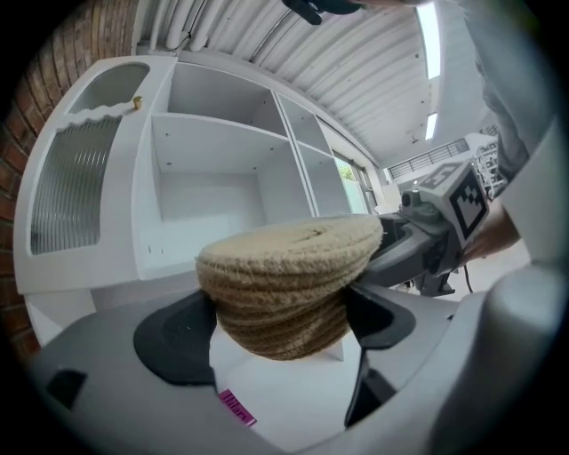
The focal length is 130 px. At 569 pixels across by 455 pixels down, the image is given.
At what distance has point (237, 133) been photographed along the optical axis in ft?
1.015

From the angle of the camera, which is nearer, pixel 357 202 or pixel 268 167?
pixel 268 167

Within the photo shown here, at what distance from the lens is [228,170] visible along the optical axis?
1.550 feet

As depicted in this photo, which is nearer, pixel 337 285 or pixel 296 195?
pixel 337 285

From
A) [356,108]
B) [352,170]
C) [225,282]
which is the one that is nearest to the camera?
[225,282]

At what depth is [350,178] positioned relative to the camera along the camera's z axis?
249.8 cm

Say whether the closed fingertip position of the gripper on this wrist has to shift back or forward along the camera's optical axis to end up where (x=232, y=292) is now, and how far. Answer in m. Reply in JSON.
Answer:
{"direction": "back", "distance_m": 0.056}

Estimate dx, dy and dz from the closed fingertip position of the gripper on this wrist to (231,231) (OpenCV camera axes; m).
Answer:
(-0.200, -0.032, 0.362)

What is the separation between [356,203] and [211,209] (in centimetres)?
247.2

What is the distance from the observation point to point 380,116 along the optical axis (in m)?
1.716

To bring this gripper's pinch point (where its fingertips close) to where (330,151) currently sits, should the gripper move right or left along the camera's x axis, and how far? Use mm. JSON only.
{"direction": "right", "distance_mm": 214}

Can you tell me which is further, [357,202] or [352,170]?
[352,170]

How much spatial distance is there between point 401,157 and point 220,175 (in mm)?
5221

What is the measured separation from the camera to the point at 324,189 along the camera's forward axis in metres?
0.635

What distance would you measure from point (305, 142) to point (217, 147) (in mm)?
514

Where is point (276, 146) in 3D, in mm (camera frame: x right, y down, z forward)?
(-24, -267, 409)

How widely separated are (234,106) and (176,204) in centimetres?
48.7

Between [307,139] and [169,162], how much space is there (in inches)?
25.67

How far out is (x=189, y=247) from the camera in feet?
1.228

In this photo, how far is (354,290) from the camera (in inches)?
2.45

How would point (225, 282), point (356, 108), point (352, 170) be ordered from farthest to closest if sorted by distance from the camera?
point (352, 170), point (356, 108), point (225, 282)

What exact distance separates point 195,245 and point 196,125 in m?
0.345

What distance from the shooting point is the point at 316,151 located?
491 millimetres

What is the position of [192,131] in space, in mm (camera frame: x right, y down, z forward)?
(-220, -229, 245)

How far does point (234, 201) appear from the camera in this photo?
495 millimetres

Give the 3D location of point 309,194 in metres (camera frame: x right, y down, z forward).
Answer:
(0.077, -0.095, 0.391)

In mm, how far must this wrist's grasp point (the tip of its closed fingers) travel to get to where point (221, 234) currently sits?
409
